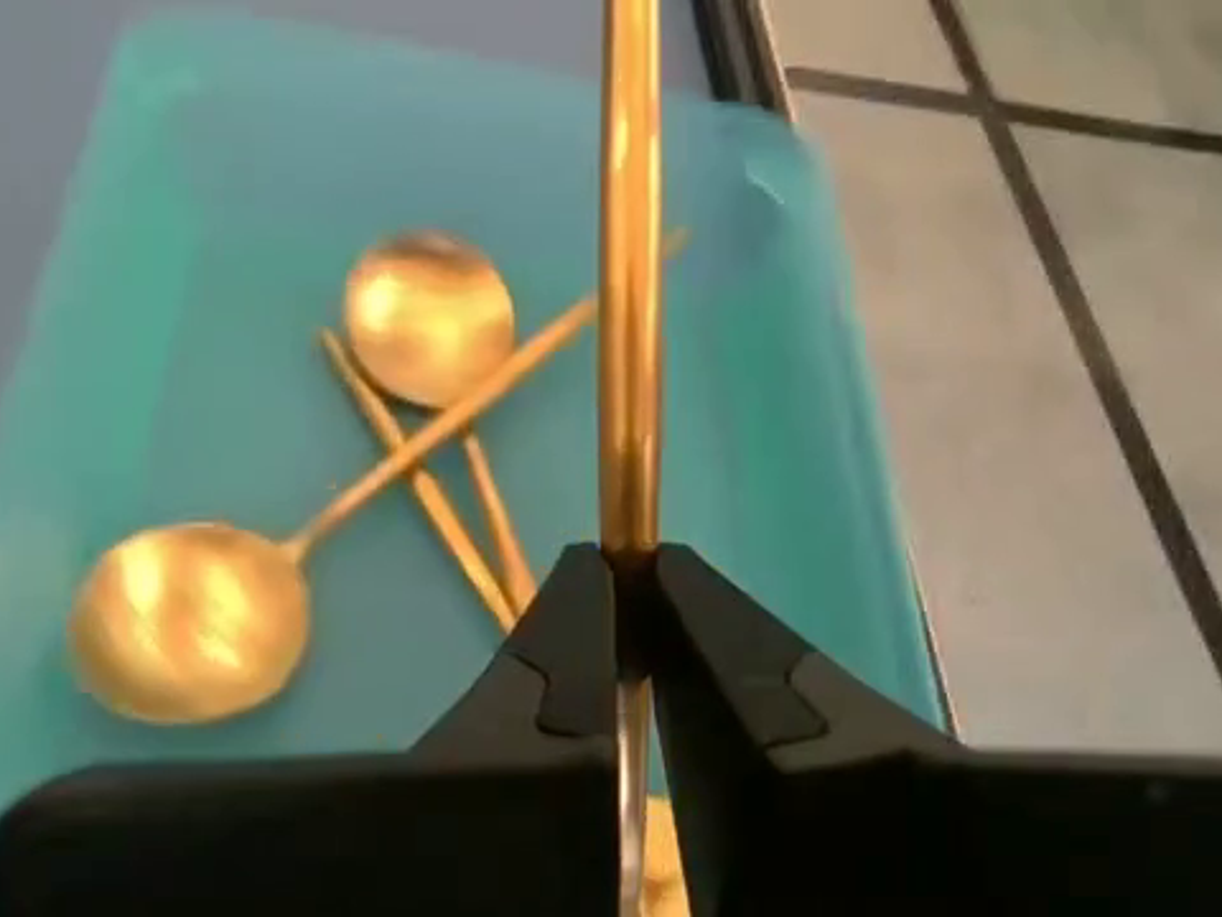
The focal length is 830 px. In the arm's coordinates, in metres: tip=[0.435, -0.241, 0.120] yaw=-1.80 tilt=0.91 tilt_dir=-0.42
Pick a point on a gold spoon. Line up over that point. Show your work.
Gold spoon: pixel (428, 317)
Spot straight below the gripper: (471, 759)
Gap right in the picture ≈ -0.021 m
Gap up in the picture ≈ 0.113 m
Picture right, in the arm's axes = (cos(yaw), sin(yaw)) = (cos(-1.80), sin(-1.80)) = (-0.227, -0.974)
Picture up, in the arm's axes = (-sin(yaw), cos(yaw)) = (0.974, -0.227)
Move = gap right · picture right + gap up · picture up = -0.021 · (-0.227, -0.974) + 0.113 · (0.974, -0.227) = (0.115, -0.005) m
Goal = tip + move = (0.435, -0.241) + (0.115, -0.005) = (0.550, -0.246) m
Distance to move = √(0.115² + (-0.005)²) = 0.115 m
Lined up before the move (within 0.02 m)? 0.115 ≥ 0.02, so no
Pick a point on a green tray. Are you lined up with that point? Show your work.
Green tray: pixel (294, 138)
Spot straight below the gripper: (471, 759)
Gap right in the picture ≈ -0.065 m
Gap up in the picture ≈ 0.155 m
Picture right, in the arm's axes = (cos(yaw), sin(yaw)) = (cos(-1.80), sin(-1.80)) = (-0.227, -0.974)
Picture up, in the arm's axes = (-sin(yaw), cos(yaw)) = (0.974, -0.227)
Move = gap right · picture right + gap up · picture up = -0.065 · (-0.227, -0.974) + 0.155 · (0.974, -0.227) = (0.166, 0.028) m
Goal = tip + move = (0.435, -0.241) + (0.166, 0.028) = (0.601, -0.213) m
Distance to move = √(0.166² + 0.028²) = 0.168 m
Lined up (within 0.02 m)? 0.168 ≥ 0.02, so no
